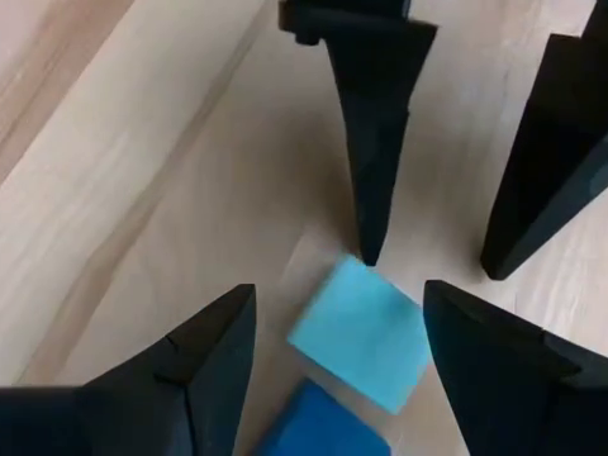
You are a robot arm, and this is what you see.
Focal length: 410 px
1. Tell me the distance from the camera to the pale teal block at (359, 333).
11.7 centimetres
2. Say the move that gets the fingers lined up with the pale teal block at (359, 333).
0.7 centimetres to the right, 1.3 centimetres down
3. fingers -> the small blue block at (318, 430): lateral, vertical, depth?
0.5 centimetres to the left, 3.0 centimetres down, 1.4 centimetres back
